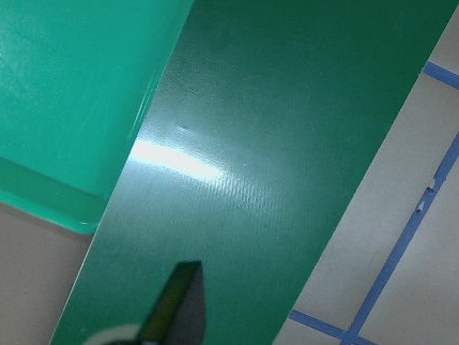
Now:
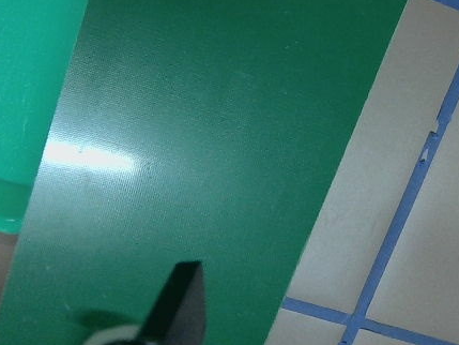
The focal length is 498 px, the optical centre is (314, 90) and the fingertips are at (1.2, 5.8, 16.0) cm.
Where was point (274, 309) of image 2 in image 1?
[285, 313]
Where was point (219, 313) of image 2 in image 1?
[237, 314]
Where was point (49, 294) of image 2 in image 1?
[112, 287]
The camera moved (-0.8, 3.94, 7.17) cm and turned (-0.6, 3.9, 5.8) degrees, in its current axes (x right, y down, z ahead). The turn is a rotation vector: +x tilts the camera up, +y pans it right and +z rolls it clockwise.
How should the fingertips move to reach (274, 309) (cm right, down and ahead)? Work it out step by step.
Same point in image 1: (285, 313)
Lens distortion: too large to triangulate
Depth ≈ 28.6 cm
Right of the camera = (x − centre x) × depth ÷ focal length = (274 − 314) × 28.6 ÷ 498 = -2.3 cm
Down from the camera = (y − centre y) × depth ÷ focal length = (309 − 90) × 28.6 ÷ 498 = 12.6 cm
Offset = (right, down, depth) − fingertips = (-2.3, 12.6, 28.6) − (1.2, 5.8, 16.0) = (-3.5, 6.8, 12.6) cm
Between the fingers? no
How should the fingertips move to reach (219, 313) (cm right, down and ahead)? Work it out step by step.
Same point in image 1: (237, 314)
Lens distortion: small
Corrected for the turn = (237, 314) rotated by (0.6, -3.9, -5.8) degrees = (225, 319)
Disparity in x = 225 − 219 = 6 px, too small to triangulate
Depth ≈ 28.5 cm
Right of the camera = (x − centre x) × depth ÷ focal length = (219 − 314) × 28.5 ÷ 498 = -5.4 cm
Down from the camera = (y − centre y) × depth ÷ focal length = (313 − 90) × 28.5 ÷ 498 = 12.8 cm
Offset = (right, down, depth) − fingertips = (-5.4, 12.8, 28.5) − (1.2, 5.8, 16.0) = (-6.6, 7.0, 12.5) cm
Between the fingers? no
